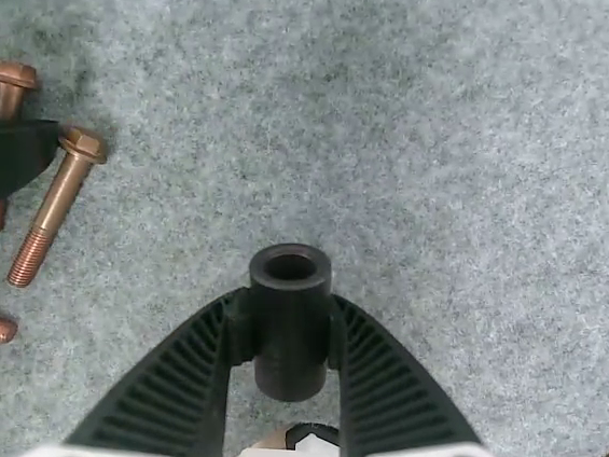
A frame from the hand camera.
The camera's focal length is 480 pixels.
Query: Does pixel (583,315) lie beyond 410 mm of the camera? Write 1 for yes and 0 for no.
Result: 0
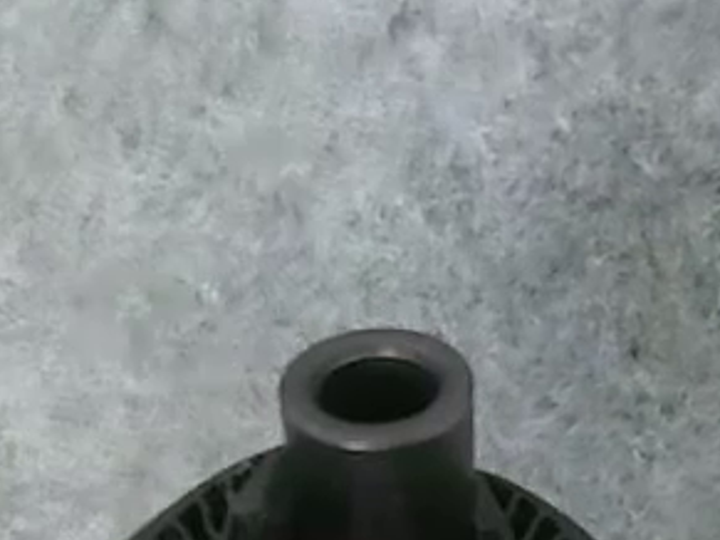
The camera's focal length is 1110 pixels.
Query: Does pixel (134,350) lie beyond 100 mm of the camera? Write 1 for yes and 0 for no.
Result: 1
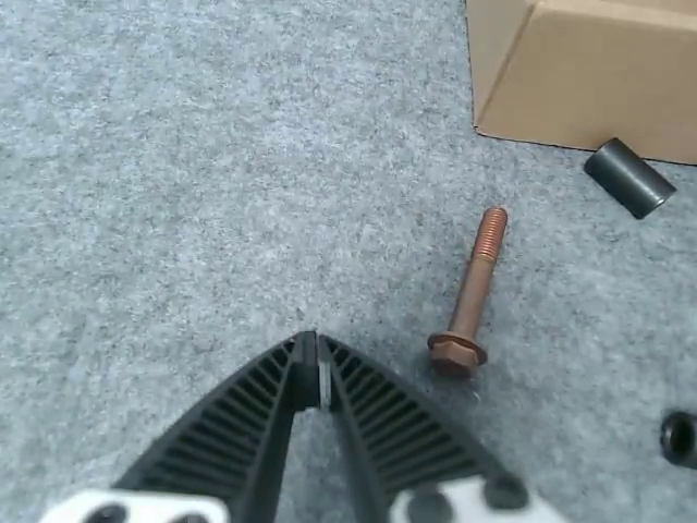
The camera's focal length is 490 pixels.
Query: Does pixel (126,445) lie beyond 100 mm of the camera? Write 1 for yes and 0 for no.
Result: 1
